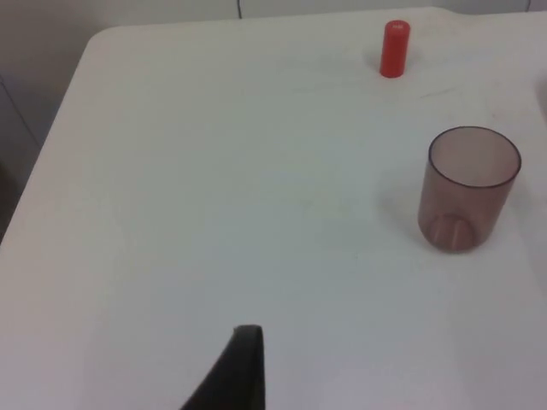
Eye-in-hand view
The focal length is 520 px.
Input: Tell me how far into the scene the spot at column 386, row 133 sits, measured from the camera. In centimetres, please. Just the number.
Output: 57.5
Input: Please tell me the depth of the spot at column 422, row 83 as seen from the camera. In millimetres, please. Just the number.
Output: 627
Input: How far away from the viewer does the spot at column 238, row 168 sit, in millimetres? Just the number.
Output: 557
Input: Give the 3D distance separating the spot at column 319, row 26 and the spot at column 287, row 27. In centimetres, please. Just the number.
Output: 4.4
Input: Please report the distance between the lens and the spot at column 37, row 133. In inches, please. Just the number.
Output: 36.0
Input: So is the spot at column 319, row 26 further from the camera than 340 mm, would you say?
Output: Yes.
